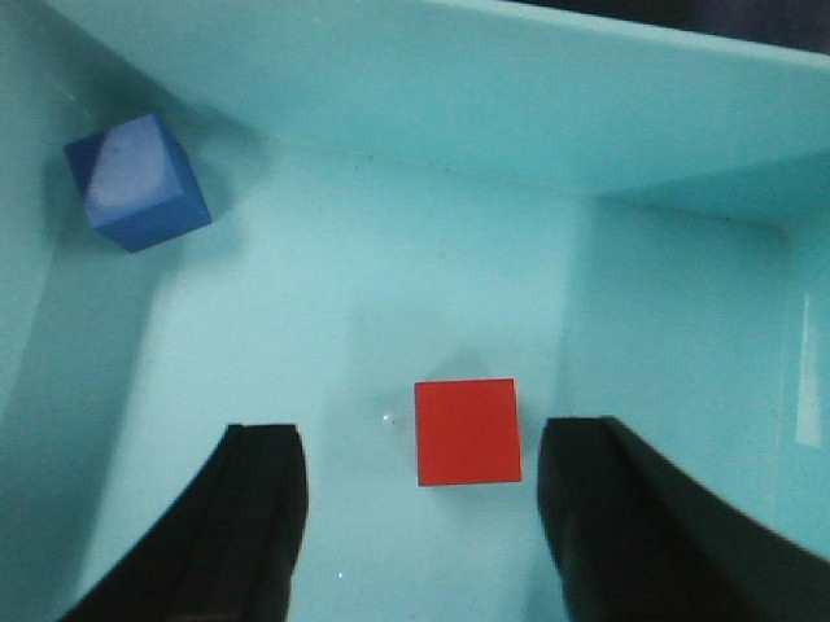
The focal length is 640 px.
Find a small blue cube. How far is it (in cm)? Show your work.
Position in the image: (131, 169)
Opposite edges: (115, 128), (158, 243)
Span in the image = sqrt((158 - 115)^2 + (243 - 128)^2) = 123 px
Real span ≈ 4.6 cm
Depth = focal length * real span / span in the image = 640 * 4.6 / 123 = 23.9 cm
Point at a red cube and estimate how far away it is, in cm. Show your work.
Position in the image: (468, 417)
Opposite edges: (466, 380), (470, 482)
Span in the image = sqrt((470 - 466)^2 + (482 - 380)^2) = 102 px
Real span ≈ 3.4 cm
Depth = focal length * real span / span in the image = 640 * 3.4 / 102 = 21.3 cm
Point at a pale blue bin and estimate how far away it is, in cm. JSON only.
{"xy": [566, 204], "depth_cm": 27.2}
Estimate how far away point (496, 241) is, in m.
0.27
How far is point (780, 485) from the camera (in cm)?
24.6
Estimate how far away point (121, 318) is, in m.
0.26
